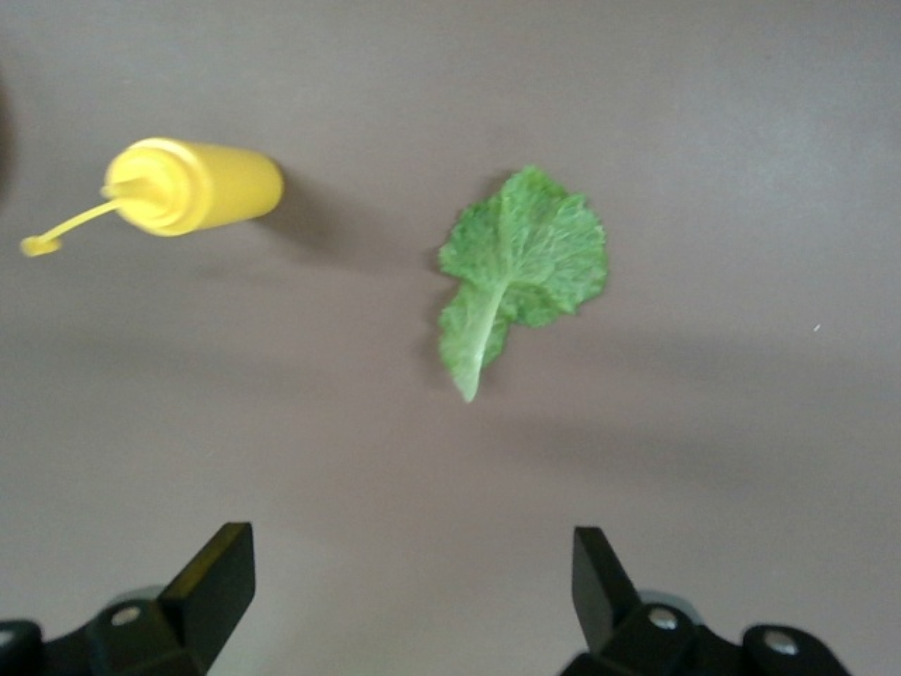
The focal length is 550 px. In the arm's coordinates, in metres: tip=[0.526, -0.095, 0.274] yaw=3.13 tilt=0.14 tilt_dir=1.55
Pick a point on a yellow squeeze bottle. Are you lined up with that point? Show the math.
Yellow squeeze bottle: pixel (171, 186)
Going straight down, the gripper lands at: (437, 326)
Error right in the picture ≈ -0.123 m
Error up in the picture ≈ 0.108 m
Picture right, in the arm's axes = (cos(yaw), sin(yaw)) = (cos(3.13), sin(3.13)) = (-1.000, 0.012)
Picture up, in the arm's axes = (-sin(yaw), cos(yaw)) = (-0.012, -1.000)
Move = error right × picture right + error up × picture up = -0.123 × (-1.000, 0.012) + 0.108 × (-0.012, -1.000) = (0.122, -0.109) m
New position = tip + move = (0.526, -0.095) + (0.122, -0.109) = (0.648, -0.204) m
Length of the move = √(0.122² + (-0.109)²) = 0.164 m
Lined up (within 0.02 m)? 0.164 ≥ 0.02, so no
